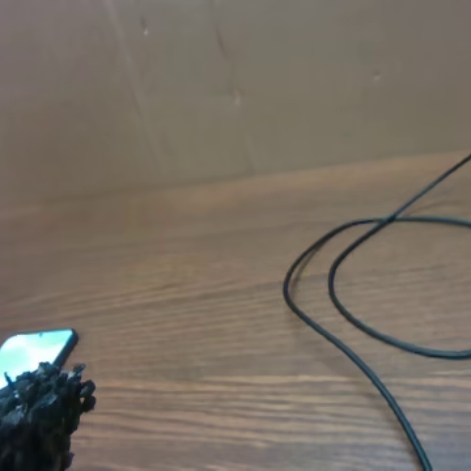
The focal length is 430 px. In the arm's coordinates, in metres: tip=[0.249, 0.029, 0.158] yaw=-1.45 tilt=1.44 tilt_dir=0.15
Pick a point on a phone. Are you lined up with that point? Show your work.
Phone: pixel (29, 348)
Spot straight below the gripper: below the picture
Offset right in the picture ≈ -0.271 m
Offset up in the picture ≈ 0.205 m
Picture right, in the arm's axes = (cos(yaw), sin(yaw)) = (cos(-1.45), sin(-1.45)) = (0.121, -0.993)
Picture up, in the arm's axes = (-sin(yaw), cos(yaw)) = (0.993, 0.121)
Move = offset right · picture right + offset up · picture up = -0.271 · (0.121, -0.993) + 0.205 · (0.993, 0.121) = (0.171, 0.294) m
Goal = tip + move = (0.249, 0.029) + (0.171, 0.294) = (0.420, 0.323) m
Length of the move = √(0.171² + 0.294²) = 0.340 m
Lined up (within 0.02 m)? 0.340 ≥ 0.02, so no
